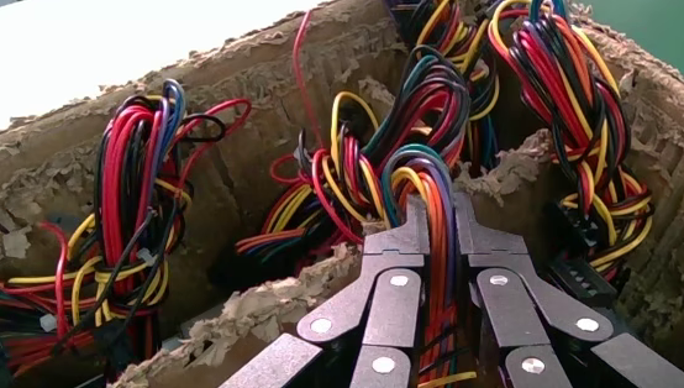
[request] From where this photo was taken, how far away is point (256, 116)? (in millimetres)
[reply] 232 millimetres
[request] how far apart point (501, 325) and point (525, 342)
(in millimetres)
[reply] 6 millimetres
[request] Depth reading at point (374, 126)? (in millimetres)
[reply] 224 millimetres
[request] Give me the range from the camera to point (525, 342). (in millimetres)
[reply] 89 millimetres
[request] closer to camera: point (157, 261) or point (35, 9)?
[reply] Point (157, 261)
[request] From where this photo was taken, how far away is point (157, 255)? (in millimetres)
[reply] 196 millimetres
[request] What's the spatial distance between point (256, 116) and point (157, 255)? (in millimetres)
[reply] 70 millimetres
